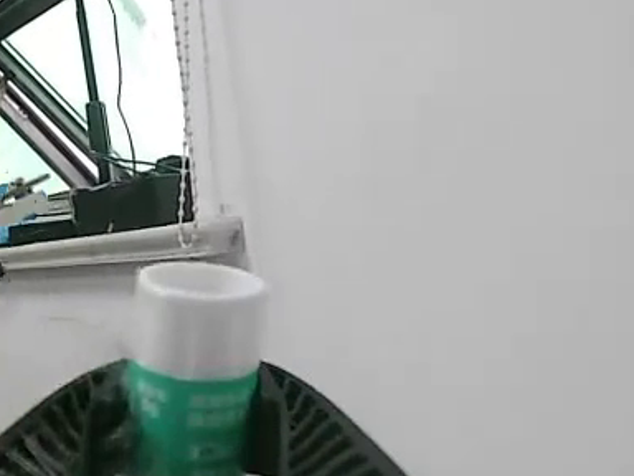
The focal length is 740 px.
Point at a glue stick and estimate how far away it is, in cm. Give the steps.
Location: (187, 433)
Edge pixels: (132, 441), (244, 449)
Apparent size = √((244 - 132)² + (449 - 441)²) = 112 px
Physical size ≈ 1.8 cm
Depth = focal length · physical size / apparent size = 740 · 1.8 / 112 = 11.9 cm
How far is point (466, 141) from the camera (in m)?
0.48
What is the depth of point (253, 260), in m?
0.64
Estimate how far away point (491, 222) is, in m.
0.47
